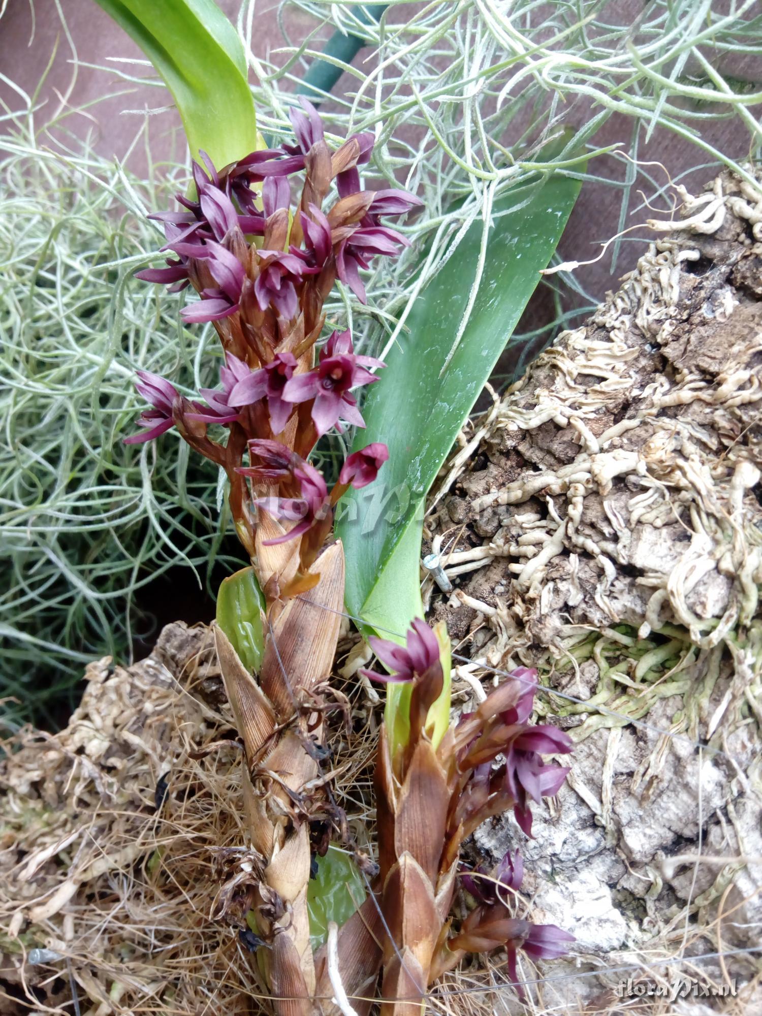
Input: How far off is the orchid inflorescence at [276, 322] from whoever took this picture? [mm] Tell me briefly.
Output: 164 millimeters, roughly.
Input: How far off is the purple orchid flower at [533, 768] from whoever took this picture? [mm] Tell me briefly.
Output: 147 millimeters, roughly.
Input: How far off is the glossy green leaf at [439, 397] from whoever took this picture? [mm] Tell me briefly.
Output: 193 millimeters, roughly.
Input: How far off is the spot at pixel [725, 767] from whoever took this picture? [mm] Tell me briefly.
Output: 160 millimeters, roughly.
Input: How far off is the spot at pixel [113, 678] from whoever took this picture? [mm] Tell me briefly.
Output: 212 millimeters, roughly.
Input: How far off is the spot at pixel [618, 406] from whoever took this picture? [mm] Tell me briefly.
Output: 192 millimeters, roughly.
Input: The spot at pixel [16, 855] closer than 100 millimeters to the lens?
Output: no
